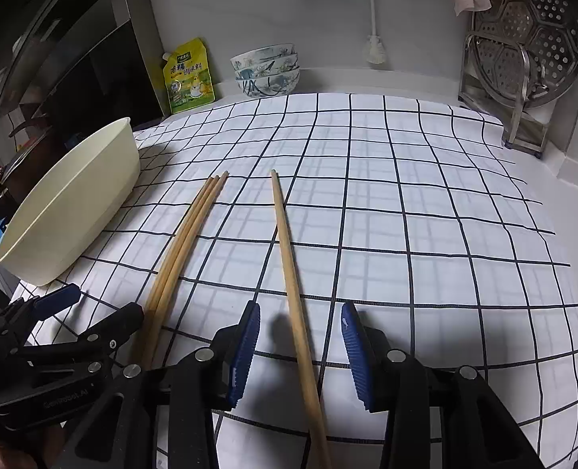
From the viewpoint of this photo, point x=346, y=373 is 106 millimetres away.
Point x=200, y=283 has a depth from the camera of 160 millimetres.
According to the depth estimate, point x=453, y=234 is 151 millimetres from the camera.
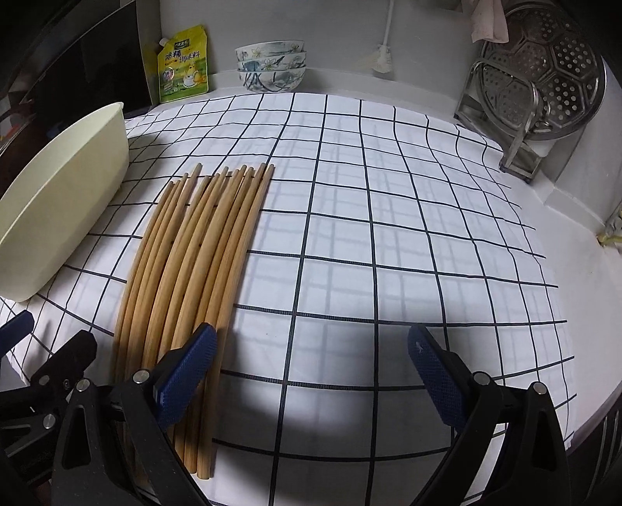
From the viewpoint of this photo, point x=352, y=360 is 118 millimetres away.
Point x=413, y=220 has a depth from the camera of 178 millimetres.
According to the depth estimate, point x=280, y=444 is 91 millimetres from the camera.
